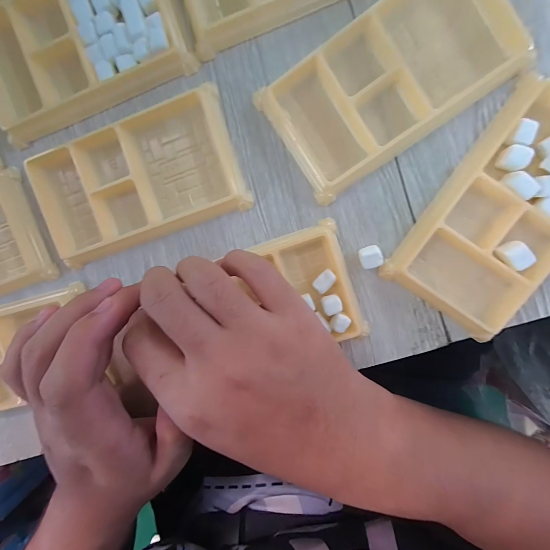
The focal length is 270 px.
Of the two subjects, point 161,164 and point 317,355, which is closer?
point 317,355

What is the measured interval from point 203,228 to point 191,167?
4.0 centimetres

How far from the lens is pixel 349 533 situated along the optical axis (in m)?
0.198

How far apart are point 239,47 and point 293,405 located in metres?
0.203

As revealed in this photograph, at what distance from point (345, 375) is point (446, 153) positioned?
14.2 cm

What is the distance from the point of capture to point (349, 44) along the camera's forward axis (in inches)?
5.75

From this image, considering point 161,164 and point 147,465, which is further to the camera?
point 161,164

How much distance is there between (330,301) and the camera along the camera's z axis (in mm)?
166

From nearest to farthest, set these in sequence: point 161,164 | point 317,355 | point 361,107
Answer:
point 317,355, point 361,107, point 161,164

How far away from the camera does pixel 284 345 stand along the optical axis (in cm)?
12.3

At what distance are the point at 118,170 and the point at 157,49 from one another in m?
0.076

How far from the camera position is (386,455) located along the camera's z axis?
13.3 cm

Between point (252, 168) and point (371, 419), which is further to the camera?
point (252, 168)

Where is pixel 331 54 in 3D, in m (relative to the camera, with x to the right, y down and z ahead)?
(0.032, -0.125, 0.147)

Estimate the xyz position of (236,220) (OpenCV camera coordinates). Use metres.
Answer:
(-0.026, -0.037, 0.176)

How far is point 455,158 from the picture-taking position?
0.522ft

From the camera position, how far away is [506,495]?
16.3 cm

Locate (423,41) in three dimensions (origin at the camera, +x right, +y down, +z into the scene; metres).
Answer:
(0.086, -0.135, 0.151)

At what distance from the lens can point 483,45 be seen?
148 millimetres

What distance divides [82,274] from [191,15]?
0.182 m

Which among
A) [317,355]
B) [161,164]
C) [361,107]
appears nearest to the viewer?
[317,355]

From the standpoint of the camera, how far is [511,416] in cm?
43.7

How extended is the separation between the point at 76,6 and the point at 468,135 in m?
0.244
